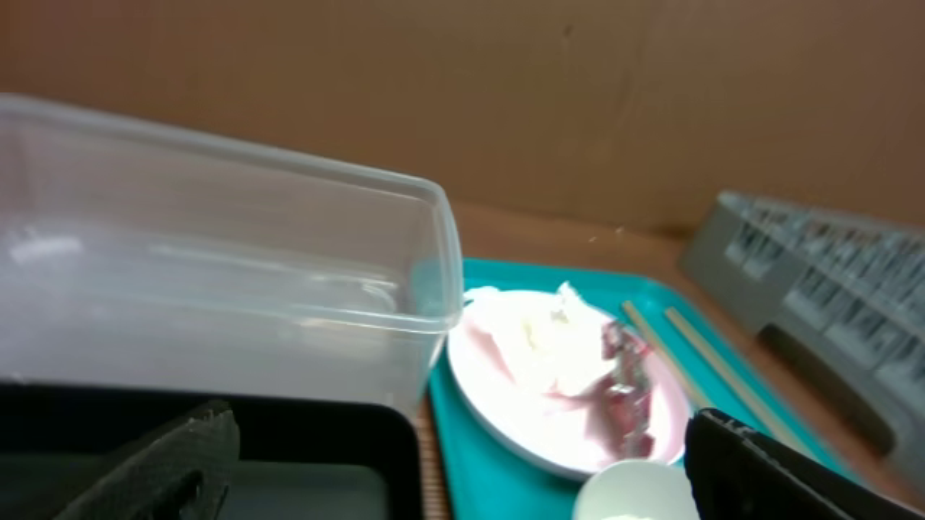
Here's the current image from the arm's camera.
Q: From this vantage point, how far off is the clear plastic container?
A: About 14.1 in
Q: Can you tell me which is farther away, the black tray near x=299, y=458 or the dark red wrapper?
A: The dark red wrapper
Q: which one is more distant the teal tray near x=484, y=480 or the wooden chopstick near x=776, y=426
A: The wooden chopstick
